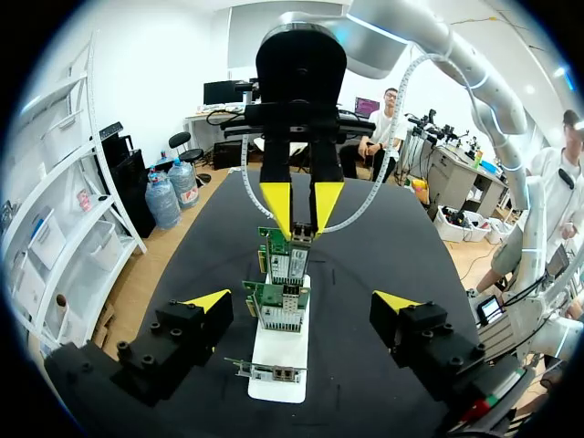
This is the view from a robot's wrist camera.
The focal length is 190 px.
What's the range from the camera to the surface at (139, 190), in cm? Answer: Close to 115.7 cm.
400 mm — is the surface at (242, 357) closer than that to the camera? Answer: Yes
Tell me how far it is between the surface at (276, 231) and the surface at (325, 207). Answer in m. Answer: They're about 0.097 m apart.
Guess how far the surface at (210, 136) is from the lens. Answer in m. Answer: Looks like 2.740 m.
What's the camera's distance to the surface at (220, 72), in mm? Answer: Roughly 2283 mm.
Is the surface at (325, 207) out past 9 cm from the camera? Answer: Yes
